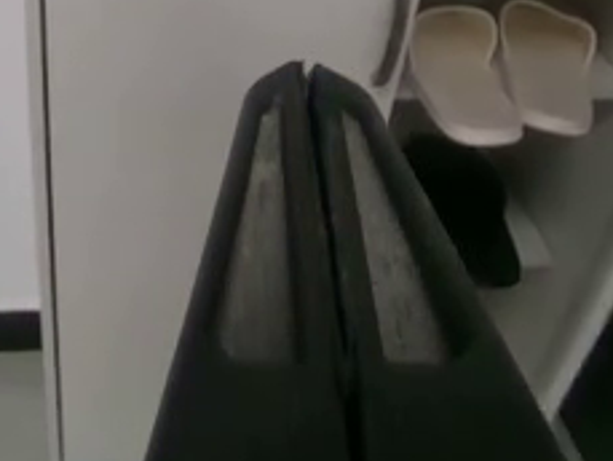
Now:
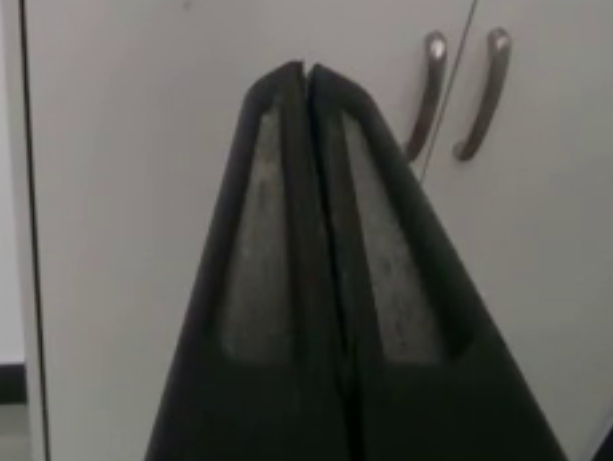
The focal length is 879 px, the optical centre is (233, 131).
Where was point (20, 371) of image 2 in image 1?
[35, 323]
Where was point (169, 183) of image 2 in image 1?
[170, 102]
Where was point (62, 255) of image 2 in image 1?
[75, 170]
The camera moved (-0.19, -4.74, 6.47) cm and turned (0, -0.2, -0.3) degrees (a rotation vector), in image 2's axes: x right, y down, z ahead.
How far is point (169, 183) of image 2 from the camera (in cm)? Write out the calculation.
In image 1: (170, 102)
Lens distortion: small
Corrected for the turn = (170, 102) rotated by (0, 0.2, 0.3) degrees = (173, 102)
Shift in y = 102 − 183 = -81 px
Pixels from centre = 102 − 131 = -29 px
Depth = (focal length × move down − pixels from centre × move ahead) ÷ shift = (879 × (-4.74) − (-29) × 6.47) ÷ (-81) = (-4166.46 − (-187.63)) ÷ (-81) = -3978.83 ÷ (-81) = 49.1 cm
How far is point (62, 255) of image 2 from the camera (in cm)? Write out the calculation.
In image 1: (75, 170)
Lens distortion: small
Corrected for the turn = (75, 170) rotated by (0, 0.2, 0.3) degrees = (78, 169)
Shift in y = 169 − 255 = -86 px
Pixels from centre = 169 − 131 = 38 px
Depth = (focal length × move down − pixels from centre × move ahead) ÷ shift = (879 × (-4.74) − 38 × 6.47) ÷ (-86) = (-4166.46 − 245.86) ÷ (-86) = -4412.32 ÷ (-86) = 51.3 cm
